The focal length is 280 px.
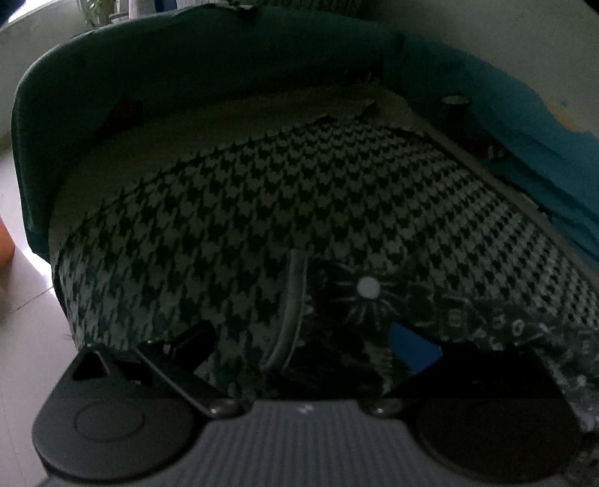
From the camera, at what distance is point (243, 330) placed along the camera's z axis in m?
0.169

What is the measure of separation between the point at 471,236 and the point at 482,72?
1.051 feet

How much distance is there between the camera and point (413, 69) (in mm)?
399

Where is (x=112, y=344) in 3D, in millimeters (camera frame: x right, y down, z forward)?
(-130, 59, 149)

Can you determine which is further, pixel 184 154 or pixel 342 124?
pixel 342 124

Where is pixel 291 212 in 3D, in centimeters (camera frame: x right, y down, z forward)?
(-1.3, -3.9, 23.8)

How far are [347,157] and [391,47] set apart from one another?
0.990ft

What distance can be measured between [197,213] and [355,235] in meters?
0.135

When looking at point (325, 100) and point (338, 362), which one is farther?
point (325, 100)

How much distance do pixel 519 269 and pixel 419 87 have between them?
360 mm

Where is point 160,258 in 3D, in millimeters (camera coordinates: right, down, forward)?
(-108, 1, 189)

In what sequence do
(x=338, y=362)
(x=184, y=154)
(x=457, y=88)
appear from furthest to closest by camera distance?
(x=457, y=88) > (x=184, y=154) > (x=338, y=362)

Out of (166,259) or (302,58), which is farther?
(302,58)

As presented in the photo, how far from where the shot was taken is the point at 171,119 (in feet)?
0.879

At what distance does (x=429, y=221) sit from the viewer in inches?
10.44

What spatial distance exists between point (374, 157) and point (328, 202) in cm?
11.2

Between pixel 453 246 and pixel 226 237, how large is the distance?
0.704 feet

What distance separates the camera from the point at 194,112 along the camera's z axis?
284 mm

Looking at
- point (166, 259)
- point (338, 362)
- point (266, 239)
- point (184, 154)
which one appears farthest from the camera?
point (184, 154)

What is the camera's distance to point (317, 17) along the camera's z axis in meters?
0.300

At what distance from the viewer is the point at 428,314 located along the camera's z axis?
0.194 metres

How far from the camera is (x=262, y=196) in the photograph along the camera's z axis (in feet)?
0.805

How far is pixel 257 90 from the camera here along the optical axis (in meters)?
0.328
